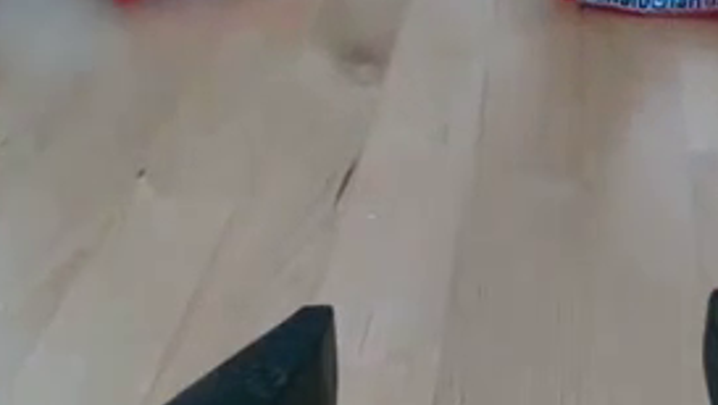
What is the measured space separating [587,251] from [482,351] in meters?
0.06

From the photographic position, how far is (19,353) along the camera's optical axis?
0.30 meters

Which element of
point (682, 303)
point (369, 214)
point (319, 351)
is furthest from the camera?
point (369, 214)

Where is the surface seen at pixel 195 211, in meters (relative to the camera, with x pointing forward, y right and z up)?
(0.352, -0.065, -0.004)

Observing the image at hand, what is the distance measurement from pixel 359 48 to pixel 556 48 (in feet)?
0.33

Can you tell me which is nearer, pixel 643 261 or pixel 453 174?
pixel 643 261

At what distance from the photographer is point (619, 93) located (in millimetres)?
395

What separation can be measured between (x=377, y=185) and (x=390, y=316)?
0.07m

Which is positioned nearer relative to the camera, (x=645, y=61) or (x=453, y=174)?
(x=453, y=174)

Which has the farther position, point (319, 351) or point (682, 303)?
point (682, 303)

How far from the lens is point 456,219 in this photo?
13.37 inches

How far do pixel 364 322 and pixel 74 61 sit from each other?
22.6 centimetres

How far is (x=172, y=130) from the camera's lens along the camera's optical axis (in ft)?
1.29

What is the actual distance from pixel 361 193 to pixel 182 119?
0.10 m

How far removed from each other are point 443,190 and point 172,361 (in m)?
0.13

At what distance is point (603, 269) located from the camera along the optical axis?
31.6cm

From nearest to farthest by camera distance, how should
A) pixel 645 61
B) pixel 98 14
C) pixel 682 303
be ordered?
pixel 682 303, pixel 645 61, pixel 98 14

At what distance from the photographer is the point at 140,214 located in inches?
13.88

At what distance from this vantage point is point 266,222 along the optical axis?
34.6 cm

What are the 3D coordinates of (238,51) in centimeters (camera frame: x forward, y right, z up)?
(43.7, -6.0, 7.7)

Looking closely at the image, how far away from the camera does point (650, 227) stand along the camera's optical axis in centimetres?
33.1

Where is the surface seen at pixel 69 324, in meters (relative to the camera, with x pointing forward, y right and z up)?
(0.312, -0.102, -0.044)

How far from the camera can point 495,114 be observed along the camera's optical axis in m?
0.39
